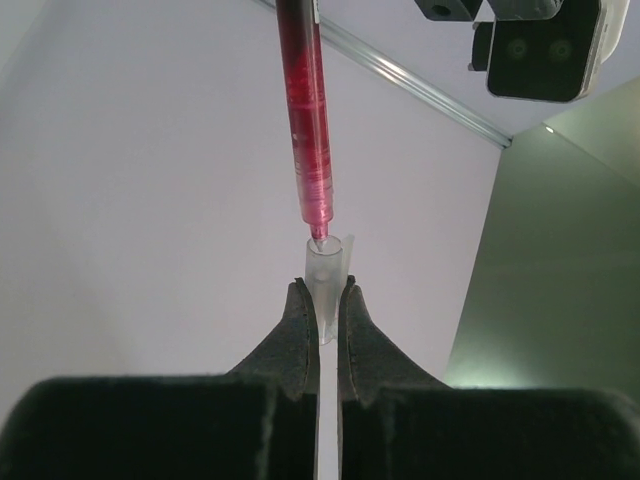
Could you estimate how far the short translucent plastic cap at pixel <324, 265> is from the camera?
About 13.4 cm
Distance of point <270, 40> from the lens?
About 86.2 cm
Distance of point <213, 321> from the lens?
About 76.2 cm
